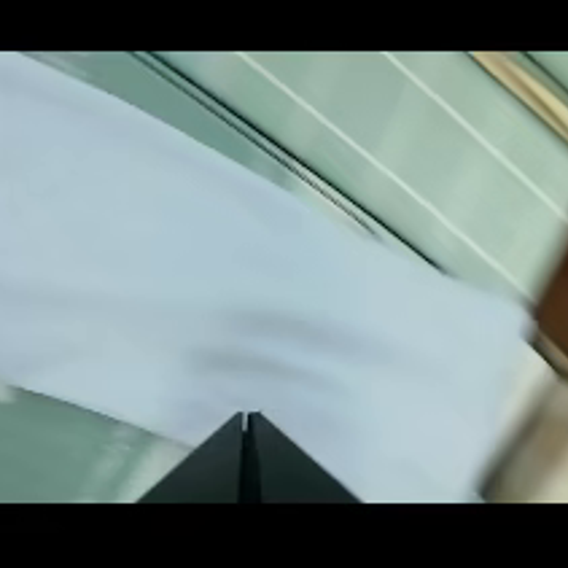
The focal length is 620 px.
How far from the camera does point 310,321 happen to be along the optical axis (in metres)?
0.436

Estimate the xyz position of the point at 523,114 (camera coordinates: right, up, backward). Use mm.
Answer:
(160, 113, -433)

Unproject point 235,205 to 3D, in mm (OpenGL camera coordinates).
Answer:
(-32, 51, -407)

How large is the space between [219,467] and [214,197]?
10.89 inches

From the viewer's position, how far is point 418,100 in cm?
41.7

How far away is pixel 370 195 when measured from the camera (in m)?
0.425

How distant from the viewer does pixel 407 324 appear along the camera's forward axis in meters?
0.453

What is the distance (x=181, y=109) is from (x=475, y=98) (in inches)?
7.62

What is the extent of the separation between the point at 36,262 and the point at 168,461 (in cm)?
16.9

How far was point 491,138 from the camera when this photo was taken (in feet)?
1.420

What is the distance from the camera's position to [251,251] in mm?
416

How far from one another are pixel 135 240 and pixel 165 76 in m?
0.103

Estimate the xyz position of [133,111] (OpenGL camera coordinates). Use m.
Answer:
(-0.093, 0.107, -0.381)

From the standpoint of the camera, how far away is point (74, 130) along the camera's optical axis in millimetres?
376

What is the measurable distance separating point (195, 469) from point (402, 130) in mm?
327

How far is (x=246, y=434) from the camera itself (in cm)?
17.3

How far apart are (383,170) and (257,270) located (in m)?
0.108

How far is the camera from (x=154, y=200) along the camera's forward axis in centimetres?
39.5
